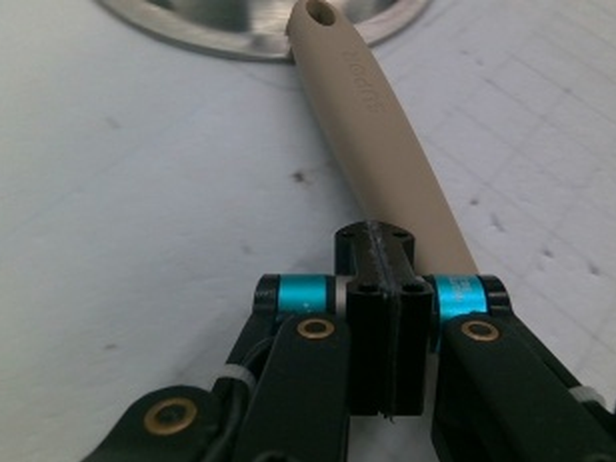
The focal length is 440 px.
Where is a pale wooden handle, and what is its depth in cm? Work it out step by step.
Position in the image: (365, 125)
Opposite edges: (338, 161), (409, 126)
Size in the image = sqrt((409 - 338)**2 + (161 - 126)**2) = 79 px
Actual size ~ 1.9 cm
Depth = focal length * actual size / size in the image = 440 * 1.9 / 79 = 10.6 cm
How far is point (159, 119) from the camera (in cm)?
13.0
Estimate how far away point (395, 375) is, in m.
0.074
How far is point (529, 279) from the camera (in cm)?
12.1
